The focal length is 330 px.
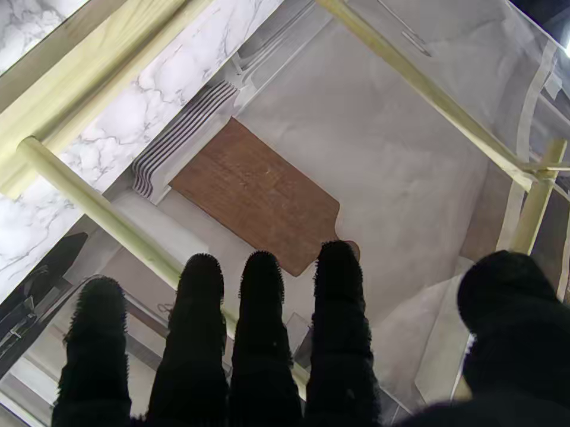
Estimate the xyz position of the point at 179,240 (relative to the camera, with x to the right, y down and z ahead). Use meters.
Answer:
(-0.150, 0.038, 0.446)

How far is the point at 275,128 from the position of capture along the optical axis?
559 millimetres

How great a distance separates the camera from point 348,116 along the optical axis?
62.0 centimetres

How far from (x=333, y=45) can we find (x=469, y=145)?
0.351 meters

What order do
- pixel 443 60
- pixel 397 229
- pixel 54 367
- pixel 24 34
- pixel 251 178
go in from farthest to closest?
pixel 443 60 > pixel 397 229 > pixel 251 178 > pixel 54 367 > pixel 24 34

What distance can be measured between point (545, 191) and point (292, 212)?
1.006 feet

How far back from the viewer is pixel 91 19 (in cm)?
18.3

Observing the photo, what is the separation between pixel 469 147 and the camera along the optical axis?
2.329 ft

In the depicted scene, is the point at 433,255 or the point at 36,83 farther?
the point at 433,255

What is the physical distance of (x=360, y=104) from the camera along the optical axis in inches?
25.27

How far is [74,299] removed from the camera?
15.67 inches

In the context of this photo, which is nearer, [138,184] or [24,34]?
[24,34]

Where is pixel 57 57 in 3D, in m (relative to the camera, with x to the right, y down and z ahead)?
(-0.129, -0.089, 0.174)

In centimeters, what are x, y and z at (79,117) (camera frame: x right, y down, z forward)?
(-14.8, -7.0, 22.2)

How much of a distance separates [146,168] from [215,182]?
101 millimetres

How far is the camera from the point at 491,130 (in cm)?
79.5

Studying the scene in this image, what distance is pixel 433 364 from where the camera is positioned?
521 mm

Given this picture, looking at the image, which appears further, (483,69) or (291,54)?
(483,69)

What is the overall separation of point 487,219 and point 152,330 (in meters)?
0.631

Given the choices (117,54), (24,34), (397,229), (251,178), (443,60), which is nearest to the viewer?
(24,34)

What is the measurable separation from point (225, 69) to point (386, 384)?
1.828 ft

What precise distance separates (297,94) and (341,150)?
0.129 meters

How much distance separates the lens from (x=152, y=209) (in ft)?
1.471
